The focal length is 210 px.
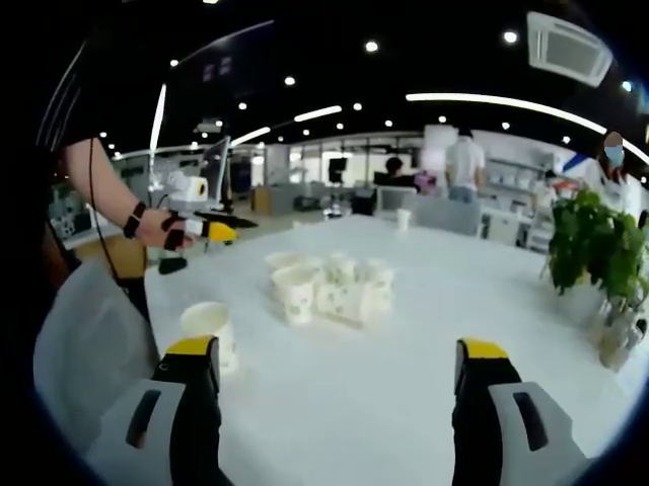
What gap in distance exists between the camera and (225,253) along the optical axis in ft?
2.156

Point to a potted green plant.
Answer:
(593, 243)

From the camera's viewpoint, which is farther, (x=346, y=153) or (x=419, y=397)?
(x=346, y=153)

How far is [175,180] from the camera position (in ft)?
0.945

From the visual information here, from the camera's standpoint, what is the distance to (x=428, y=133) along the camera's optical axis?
4.305 metres

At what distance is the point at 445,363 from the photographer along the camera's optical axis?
24.7 cm

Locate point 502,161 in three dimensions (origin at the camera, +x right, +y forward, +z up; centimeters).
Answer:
(370.1, 340.6, 187.9)

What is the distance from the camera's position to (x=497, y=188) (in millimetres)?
3634

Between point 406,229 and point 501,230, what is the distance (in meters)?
2.025

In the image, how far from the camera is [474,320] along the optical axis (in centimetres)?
33.4

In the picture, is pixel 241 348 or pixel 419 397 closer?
pixel 419 397

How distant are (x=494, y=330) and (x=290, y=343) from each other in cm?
36.2

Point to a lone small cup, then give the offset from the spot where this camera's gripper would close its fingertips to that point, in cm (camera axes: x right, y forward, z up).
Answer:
[404, 220], offset (32.9, 88.9, 18.4)

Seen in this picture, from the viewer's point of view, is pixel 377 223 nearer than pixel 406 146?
Yes

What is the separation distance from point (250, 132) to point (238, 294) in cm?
610.8

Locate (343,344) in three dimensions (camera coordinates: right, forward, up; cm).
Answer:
(1.3, 30.1, -14.9)

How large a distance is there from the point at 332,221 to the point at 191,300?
867 mm

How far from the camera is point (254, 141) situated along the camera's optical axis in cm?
548.6

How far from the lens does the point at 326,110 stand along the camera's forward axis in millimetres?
3949
